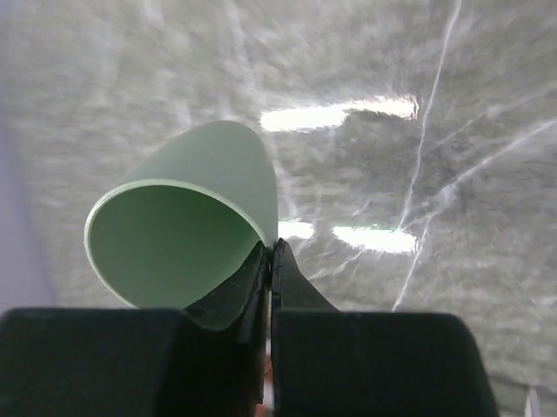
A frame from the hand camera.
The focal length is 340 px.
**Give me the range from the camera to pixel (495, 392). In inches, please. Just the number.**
11.2

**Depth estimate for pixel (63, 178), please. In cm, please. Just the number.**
56.0

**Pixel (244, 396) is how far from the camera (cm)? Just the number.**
7.1

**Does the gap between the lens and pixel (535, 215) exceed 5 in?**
Yes

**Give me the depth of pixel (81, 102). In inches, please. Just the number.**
18.8

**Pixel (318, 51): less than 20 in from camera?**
Yes

